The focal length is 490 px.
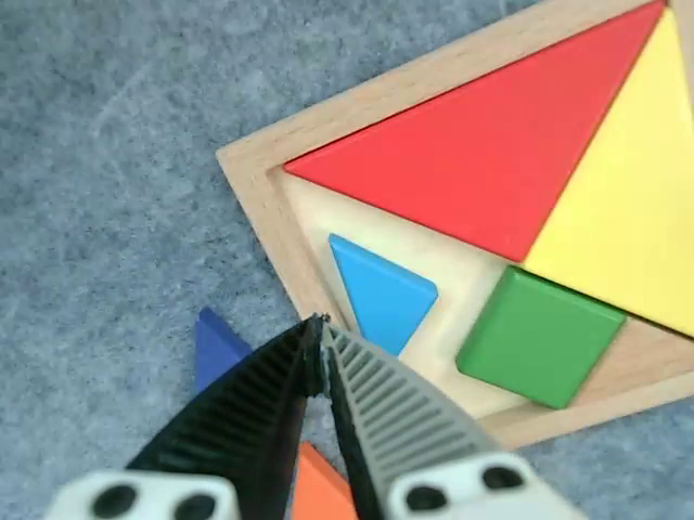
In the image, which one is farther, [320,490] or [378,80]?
[320,490]

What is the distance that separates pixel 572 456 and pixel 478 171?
0.109 m

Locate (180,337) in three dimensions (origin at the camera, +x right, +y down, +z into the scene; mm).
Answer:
(-53, 24, 156)

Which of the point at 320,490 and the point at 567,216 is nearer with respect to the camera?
the point at 567,216

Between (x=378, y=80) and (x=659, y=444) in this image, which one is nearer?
(x=378, y=80)

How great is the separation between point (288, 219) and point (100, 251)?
0.060 metres

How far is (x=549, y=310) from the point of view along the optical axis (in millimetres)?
137

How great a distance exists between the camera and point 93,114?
0.433 ft

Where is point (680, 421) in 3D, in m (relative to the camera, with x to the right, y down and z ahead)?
(0.110, 0.053, 0.161)

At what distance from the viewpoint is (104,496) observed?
0.072 m

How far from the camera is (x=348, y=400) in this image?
99 millimetres

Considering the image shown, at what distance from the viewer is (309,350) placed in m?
0.117

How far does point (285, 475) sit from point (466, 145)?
86mm

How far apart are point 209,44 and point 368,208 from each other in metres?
0.058

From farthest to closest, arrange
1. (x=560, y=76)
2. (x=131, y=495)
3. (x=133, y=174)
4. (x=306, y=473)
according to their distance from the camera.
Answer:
(x=306, y=473) > (x=133, y=174) > (x=560, y=76) > (x=131, y=495)

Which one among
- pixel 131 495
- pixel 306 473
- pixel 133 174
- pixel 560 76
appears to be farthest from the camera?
pixel 306 473

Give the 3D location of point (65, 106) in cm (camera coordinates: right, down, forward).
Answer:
(-7.5, -4.1, 13.1)

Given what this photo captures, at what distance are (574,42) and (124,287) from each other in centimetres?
13.9

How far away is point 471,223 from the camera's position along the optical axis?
129 millimetres

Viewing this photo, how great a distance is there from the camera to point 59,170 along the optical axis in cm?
13.8

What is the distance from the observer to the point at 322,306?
0.142 meters

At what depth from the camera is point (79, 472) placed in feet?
0.586

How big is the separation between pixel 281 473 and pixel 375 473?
0.025 m
